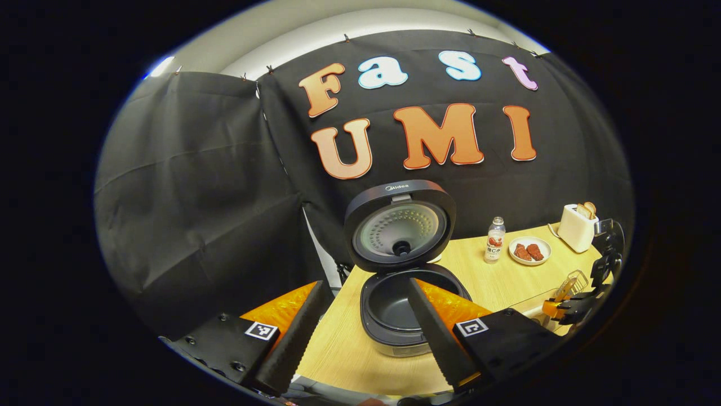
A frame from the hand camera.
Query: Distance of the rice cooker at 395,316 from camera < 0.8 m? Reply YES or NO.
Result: YES
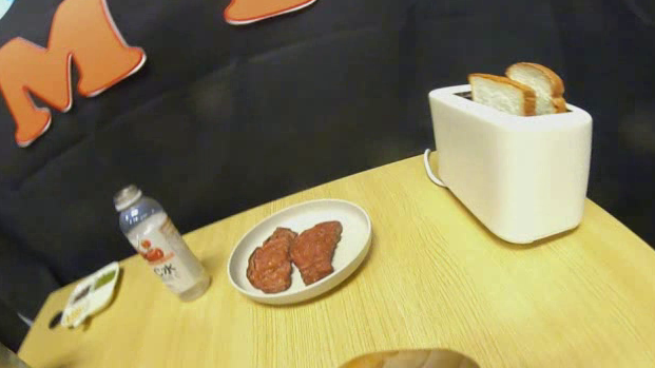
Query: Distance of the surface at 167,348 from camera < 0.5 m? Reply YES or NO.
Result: YES
